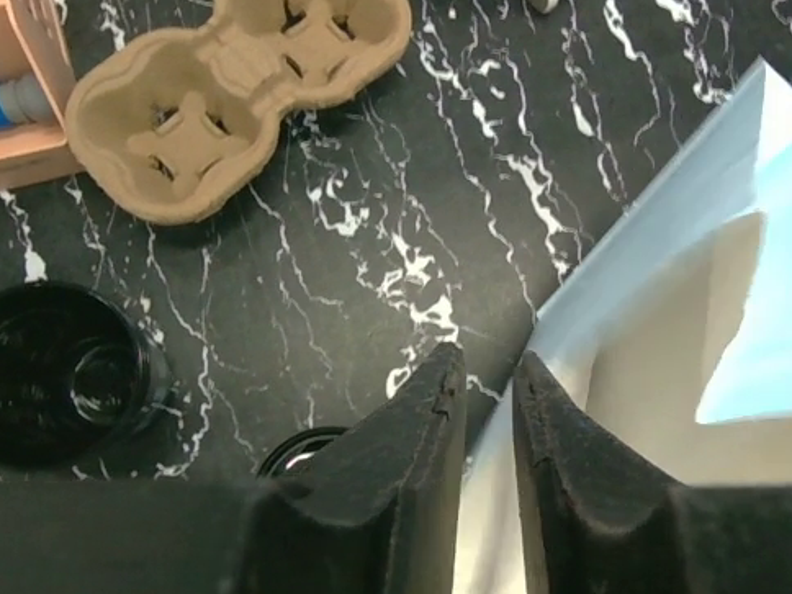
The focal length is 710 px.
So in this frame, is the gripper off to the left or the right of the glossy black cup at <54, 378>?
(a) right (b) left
a
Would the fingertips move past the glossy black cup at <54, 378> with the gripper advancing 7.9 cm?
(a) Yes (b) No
b
